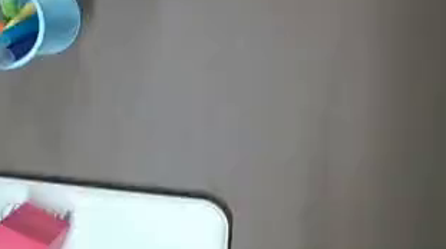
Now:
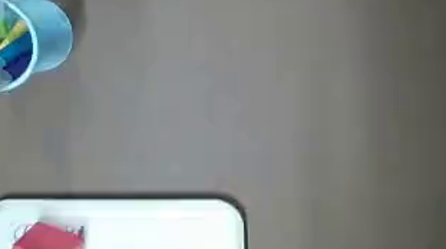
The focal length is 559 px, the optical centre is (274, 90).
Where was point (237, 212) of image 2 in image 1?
[223, 213]
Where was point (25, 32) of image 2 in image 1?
[33, 13]
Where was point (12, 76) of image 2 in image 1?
[15, 56]
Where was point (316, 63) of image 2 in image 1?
[317, 75]
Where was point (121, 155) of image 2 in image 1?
[115, 145]
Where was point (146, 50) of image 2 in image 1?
[151, 44]
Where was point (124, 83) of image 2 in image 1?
[125, 74]
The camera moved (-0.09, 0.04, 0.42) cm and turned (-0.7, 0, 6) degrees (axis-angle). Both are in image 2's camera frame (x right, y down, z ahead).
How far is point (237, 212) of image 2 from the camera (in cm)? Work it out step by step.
In image 1: (223, 213)
Lens distortion: small
Without the rotation = (223, 213) rotated by (0.7, 0, -6) degrees = (236, 211)
Shift in x = 236 - 237 = -1 px, too small to triangulate
Depth by eye ≈ 64.3 cm
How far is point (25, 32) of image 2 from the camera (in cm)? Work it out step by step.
In image 1: (33, 13)
Lens distortion: small
Without the rotation = (33, 13) rotated by (0.7, 0, -6) degrees = (26, 32)
Shift in x = 26 - 25 = 1 px, too small to triangulate
Depth by eye ≈ 56.6 cm
